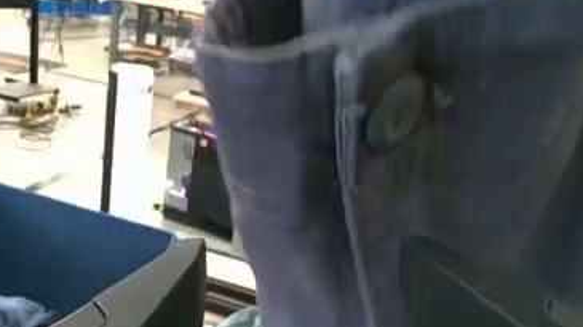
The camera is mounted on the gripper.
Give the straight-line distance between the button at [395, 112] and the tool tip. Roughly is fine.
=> 4 centimetres
